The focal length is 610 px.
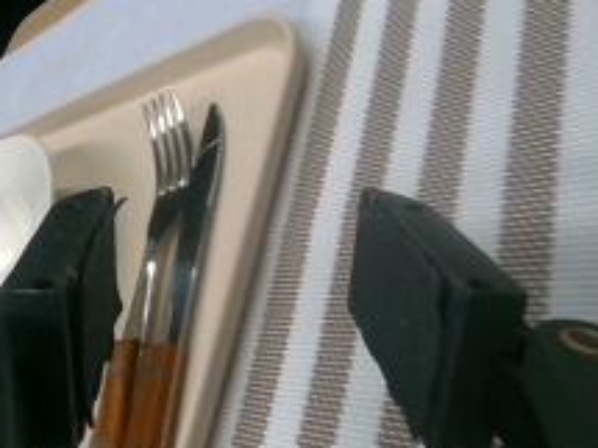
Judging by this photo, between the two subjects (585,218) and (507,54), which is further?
(507,54)

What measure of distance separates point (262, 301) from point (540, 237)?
0.08m

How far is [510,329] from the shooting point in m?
0.08

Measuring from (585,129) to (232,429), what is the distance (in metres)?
0.12

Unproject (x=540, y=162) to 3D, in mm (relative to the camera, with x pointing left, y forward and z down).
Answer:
(-55, 153, -14)

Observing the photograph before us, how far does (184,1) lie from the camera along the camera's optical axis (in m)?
0.32

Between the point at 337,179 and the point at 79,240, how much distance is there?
0.12 m

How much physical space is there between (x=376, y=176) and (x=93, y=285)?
0.380 feet

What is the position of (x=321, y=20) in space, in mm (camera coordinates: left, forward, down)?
(-7, 234, -77)

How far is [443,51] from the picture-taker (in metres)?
0.19

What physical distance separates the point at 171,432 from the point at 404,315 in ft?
0.38

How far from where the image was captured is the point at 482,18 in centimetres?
18.2

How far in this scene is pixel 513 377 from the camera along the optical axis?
0.07 m

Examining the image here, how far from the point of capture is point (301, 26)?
24.1cm

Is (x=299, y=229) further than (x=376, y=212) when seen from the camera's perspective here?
Yes

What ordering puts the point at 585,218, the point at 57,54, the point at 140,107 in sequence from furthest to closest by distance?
1. the point at 57,54
2. the point at 140,107
3. the point at 585,218

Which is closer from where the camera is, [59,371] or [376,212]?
[59,371]

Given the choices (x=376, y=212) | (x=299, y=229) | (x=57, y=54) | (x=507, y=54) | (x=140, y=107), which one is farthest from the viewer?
(x=57, y=54)

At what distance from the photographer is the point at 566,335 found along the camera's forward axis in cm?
7.7

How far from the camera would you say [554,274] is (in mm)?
140

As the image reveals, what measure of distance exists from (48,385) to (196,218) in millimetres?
146

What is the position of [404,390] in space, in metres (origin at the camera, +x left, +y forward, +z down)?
(-0.014, 0.090, 0.024)

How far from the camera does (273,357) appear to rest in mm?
176
